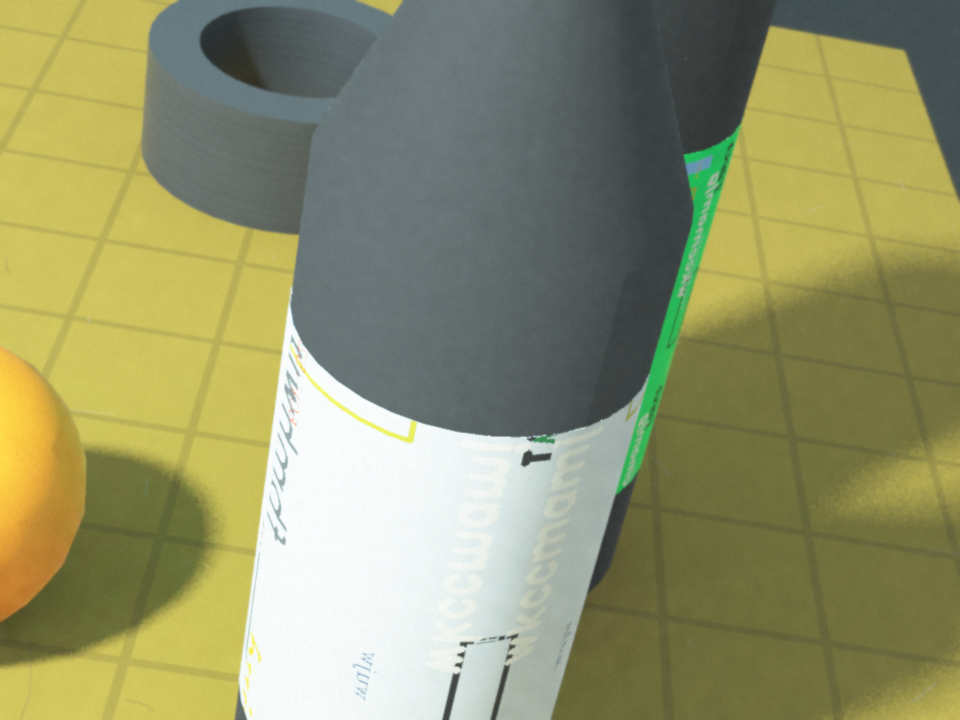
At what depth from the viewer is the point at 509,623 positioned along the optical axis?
36.4 centimetres

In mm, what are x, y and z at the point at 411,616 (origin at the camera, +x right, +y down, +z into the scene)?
(-14, 53, 358)

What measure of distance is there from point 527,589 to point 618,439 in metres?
0.037

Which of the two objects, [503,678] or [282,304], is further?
[282,304]

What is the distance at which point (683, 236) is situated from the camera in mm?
330

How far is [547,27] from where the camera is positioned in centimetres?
30.0

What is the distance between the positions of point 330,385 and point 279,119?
305 millimetres

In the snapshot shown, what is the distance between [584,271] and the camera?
312mm

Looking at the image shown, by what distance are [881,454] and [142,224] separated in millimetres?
280

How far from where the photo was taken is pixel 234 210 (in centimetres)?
65.0

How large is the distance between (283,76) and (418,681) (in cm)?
40.3

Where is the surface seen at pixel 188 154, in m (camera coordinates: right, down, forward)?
(-0.109, -0.077, 0.647)

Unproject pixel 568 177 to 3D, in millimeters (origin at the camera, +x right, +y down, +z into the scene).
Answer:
(16, -32, 307)

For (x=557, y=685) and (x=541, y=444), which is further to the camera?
(x=557, y=685)

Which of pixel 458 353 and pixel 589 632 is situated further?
pixel 589 632

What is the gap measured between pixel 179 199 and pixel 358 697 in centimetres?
32.8

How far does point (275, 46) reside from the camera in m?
0.710

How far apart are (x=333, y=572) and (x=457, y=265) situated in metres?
0.083

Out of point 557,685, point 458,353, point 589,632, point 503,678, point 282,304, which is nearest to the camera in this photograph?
point 458,353

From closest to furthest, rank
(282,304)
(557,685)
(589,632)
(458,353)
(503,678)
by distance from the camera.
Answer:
(458,353), (503,678), (557,685), (589,632), (282,304)

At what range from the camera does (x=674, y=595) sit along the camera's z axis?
20.80 inches

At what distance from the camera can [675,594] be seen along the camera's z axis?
0.529 meters

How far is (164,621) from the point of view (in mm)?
483
